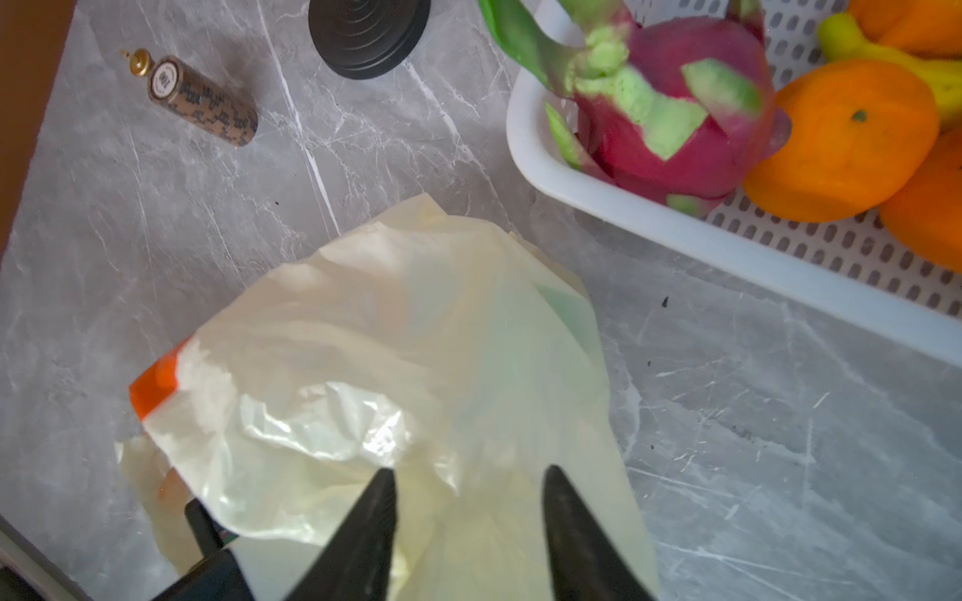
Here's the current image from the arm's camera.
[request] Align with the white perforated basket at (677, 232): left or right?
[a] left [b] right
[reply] b
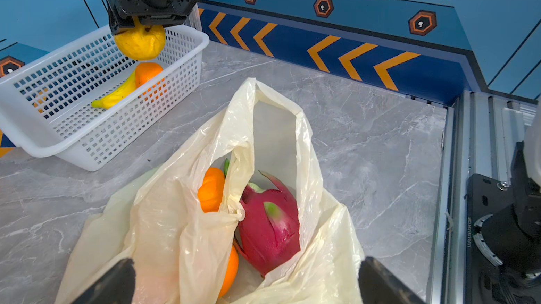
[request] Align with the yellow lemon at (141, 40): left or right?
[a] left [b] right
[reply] a
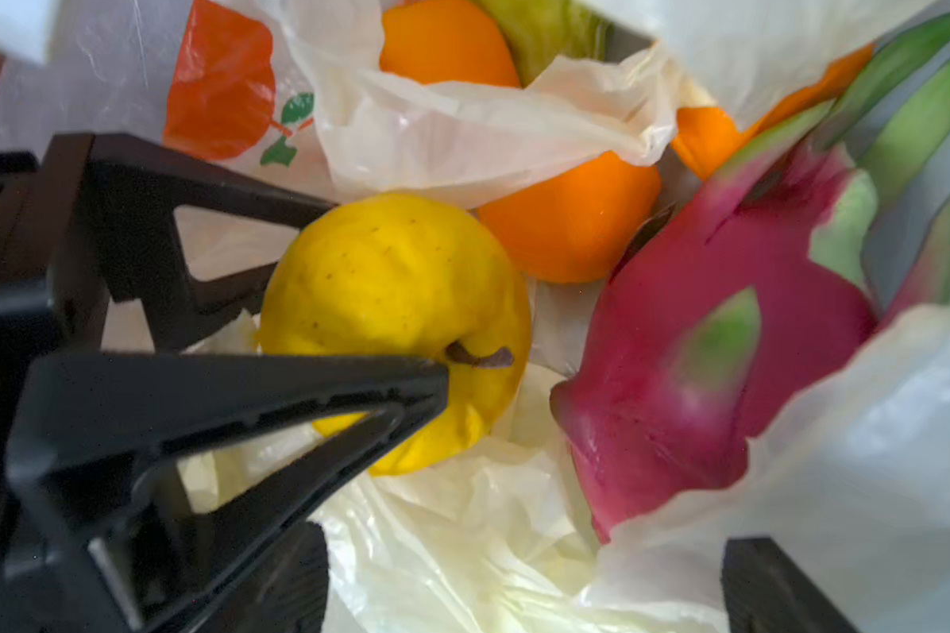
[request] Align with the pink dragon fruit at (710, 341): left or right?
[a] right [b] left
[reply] a
